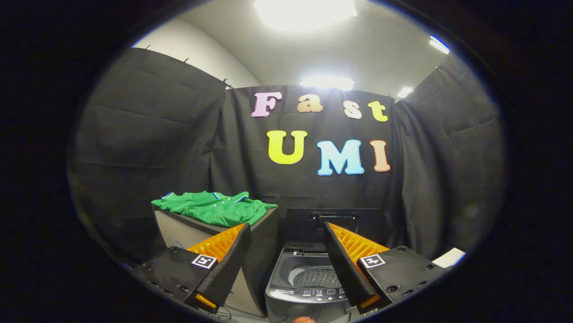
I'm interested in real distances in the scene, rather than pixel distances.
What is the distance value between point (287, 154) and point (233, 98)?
85.7 cm

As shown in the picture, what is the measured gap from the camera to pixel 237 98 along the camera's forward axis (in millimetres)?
1205

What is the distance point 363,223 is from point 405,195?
69.3 centimetres

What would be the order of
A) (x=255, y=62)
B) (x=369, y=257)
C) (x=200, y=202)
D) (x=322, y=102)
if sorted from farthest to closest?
(x=255, y=62)
(x=322, y=102)
(x=200, y=202)
(x=369, y=257)

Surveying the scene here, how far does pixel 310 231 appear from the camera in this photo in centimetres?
49.2

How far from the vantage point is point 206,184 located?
1017mm

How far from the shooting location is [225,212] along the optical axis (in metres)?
0.336

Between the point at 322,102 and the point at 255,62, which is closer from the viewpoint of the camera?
the point at 322,102

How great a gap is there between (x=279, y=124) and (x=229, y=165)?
22.81 inches

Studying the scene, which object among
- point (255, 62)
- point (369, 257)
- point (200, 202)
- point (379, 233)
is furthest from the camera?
point (255, 62)

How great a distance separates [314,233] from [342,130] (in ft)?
3.179

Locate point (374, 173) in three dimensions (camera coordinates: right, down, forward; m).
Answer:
(0.676, 0.057, 1.048)

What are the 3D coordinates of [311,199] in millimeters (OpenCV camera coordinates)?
(153, 272, 1054)

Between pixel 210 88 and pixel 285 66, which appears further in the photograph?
pixel 285 66

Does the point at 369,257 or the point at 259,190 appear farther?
the point at 259,190

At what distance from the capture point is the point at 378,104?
1.181m

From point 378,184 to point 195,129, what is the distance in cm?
155.7

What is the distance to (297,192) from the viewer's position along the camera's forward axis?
3.555 feet

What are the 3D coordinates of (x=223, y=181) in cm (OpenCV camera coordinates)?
(-53.7, 12.6, 108.6)

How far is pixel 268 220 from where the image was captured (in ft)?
1.398

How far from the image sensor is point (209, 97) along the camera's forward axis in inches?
42.17

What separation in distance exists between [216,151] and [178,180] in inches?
16.87

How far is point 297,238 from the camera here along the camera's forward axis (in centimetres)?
49.1
